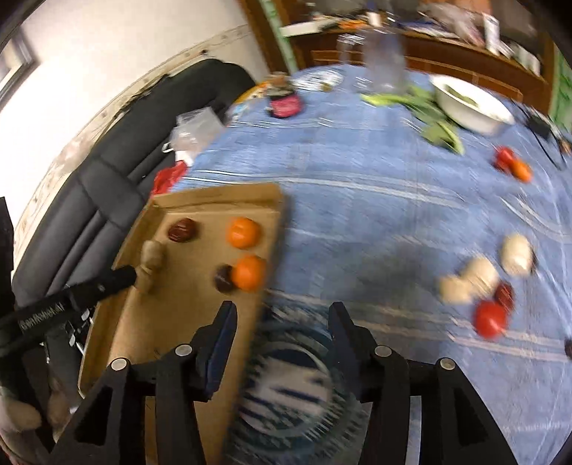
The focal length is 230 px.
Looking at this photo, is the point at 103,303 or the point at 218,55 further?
the point at 218,55

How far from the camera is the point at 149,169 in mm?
885

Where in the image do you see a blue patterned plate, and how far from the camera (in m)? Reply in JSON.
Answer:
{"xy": [284, 391], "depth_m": 0.151}

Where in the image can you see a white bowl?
(470, 106)

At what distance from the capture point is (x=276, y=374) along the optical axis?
0.161 metres

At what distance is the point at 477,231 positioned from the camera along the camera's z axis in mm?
164

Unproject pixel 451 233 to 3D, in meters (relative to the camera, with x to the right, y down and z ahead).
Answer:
(0.155, -0.002, 0.174)

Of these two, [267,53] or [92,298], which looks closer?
[92,298]

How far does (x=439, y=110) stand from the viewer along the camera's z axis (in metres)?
0.269

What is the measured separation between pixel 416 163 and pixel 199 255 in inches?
11.21

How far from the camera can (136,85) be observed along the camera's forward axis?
84.6 centimetres

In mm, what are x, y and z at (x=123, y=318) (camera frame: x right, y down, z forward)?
(-213, 109, 226)

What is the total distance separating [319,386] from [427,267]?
0.137m

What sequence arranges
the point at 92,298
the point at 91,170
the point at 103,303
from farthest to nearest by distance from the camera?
the point at 91,170, the point at 103,303, the point at 92,298

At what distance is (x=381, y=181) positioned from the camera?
243 mm

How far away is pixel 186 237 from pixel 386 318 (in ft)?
0.765

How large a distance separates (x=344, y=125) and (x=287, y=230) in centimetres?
21.1

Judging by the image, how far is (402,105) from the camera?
1.056 ft

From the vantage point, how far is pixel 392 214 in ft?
0.705
